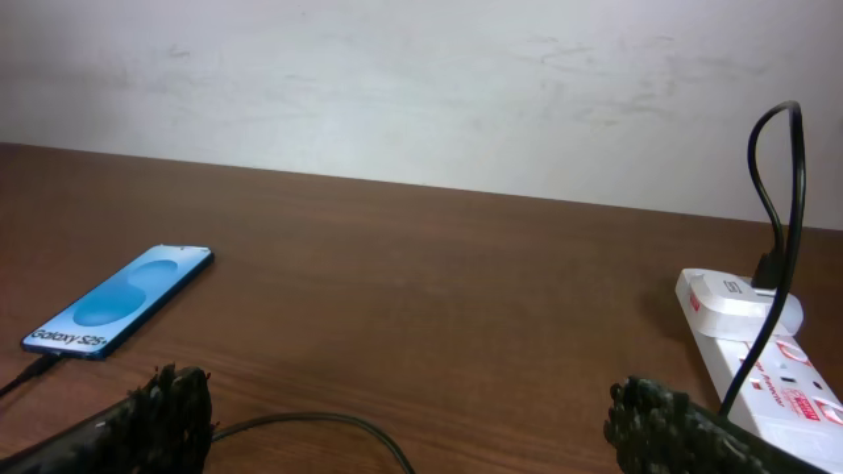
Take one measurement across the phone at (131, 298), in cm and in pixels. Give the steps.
Real span ≈ 15.8 cm
Opposite edges: (55, 354), (203, 247)
Span in the image = √((203 - 55)² + (354 - 247)²) = 183 px
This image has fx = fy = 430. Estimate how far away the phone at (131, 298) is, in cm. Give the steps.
Depth = focal length · real span / span in the image = 430 · 15.8 / 183 = 37.1 cm
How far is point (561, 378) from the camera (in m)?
0.321
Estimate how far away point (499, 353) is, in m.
0.342
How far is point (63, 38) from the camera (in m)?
0.675
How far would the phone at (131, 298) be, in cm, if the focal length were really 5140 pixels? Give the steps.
Depth = focal length · real span / span in the image = 5140 · 15.8 / 183 = 443.8 cm
